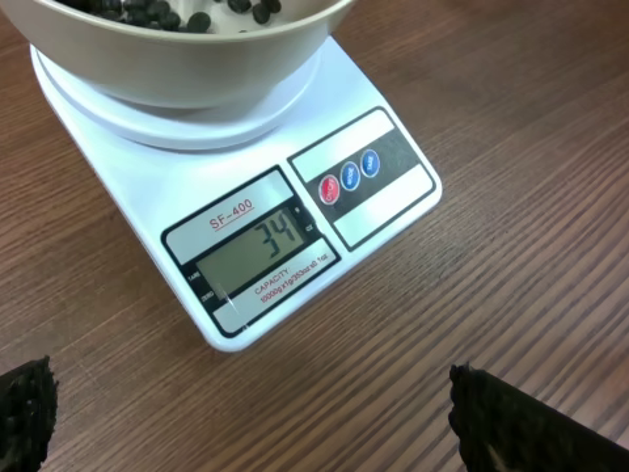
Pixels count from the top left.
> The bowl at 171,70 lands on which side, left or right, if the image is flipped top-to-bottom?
left
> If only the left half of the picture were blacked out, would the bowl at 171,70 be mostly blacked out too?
yes
